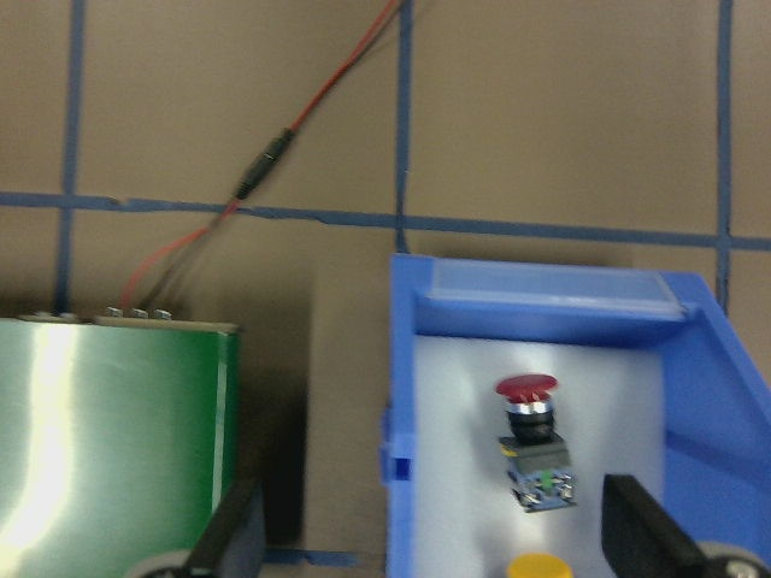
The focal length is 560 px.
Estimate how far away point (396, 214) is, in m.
0.406
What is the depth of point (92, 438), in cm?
32.5
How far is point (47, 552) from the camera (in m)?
0.320
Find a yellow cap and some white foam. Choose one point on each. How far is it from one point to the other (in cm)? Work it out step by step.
Yellow cap: pixel (539, 560), depth ≈ 35.6 cm
White foam: pixel (472, 526), depth ≈ 36.7 cm
Gap across the image ≈ 4.4 cm
Depth gap = 36.7 - 35.6 = 1.1 cm
Total distance = sqrt(gap across the image^2 + depth gap^2) = sqrt(4.4^2 + 1.1^2) = 4.5 cm
